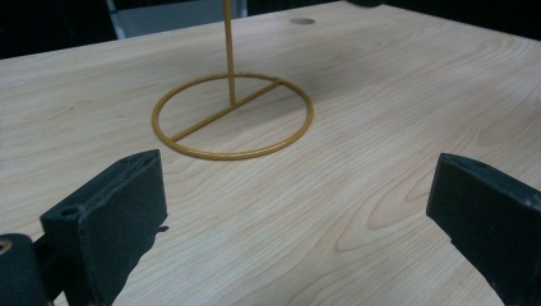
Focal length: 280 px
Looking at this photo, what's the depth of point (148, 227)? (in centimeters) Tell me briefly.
From where the picture was taken, point (148, 227) is about 8 centimeters away.
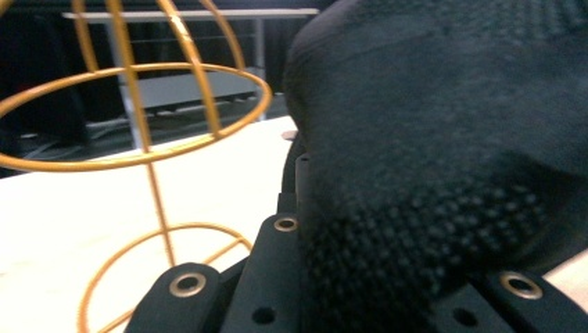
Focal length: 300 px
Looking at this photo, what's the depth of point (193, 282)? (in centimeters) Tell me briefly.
From where the picture was taken, point (193, 282) is about 7 centimeters away.
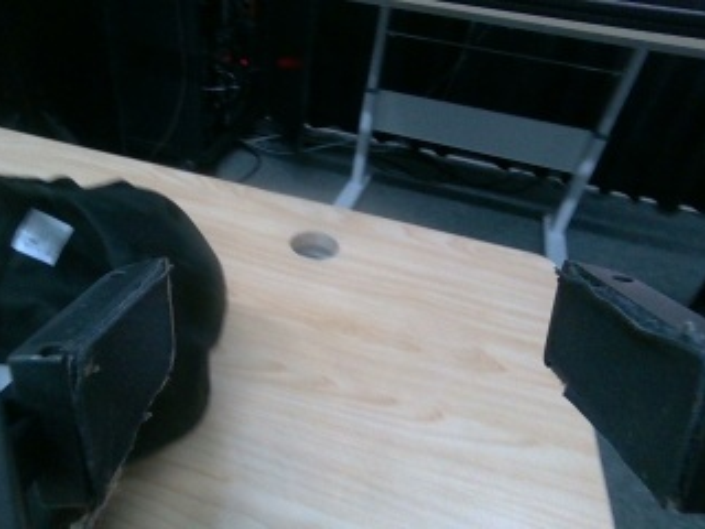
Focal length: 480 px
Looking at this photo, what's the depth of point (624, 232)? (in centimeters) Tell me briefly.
From where the picture was taken, point (624, 232) is about 194 centimeters away.
